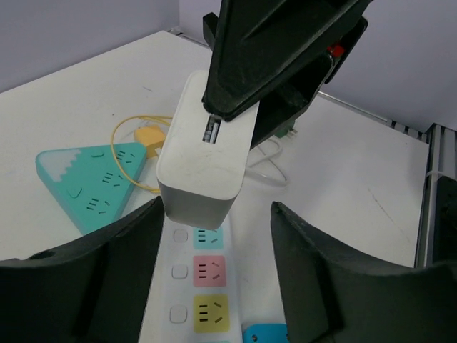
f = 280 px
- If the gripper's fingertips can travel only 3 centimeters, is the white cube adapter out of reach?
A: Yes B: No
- A: Yes
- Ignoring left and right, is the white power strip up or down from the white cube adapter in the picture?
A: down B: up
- A: down
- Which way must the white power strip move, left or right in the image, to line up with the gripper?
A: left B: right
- B: right
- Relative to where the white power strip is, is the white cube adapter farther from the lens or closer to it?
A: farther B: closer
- B: closer
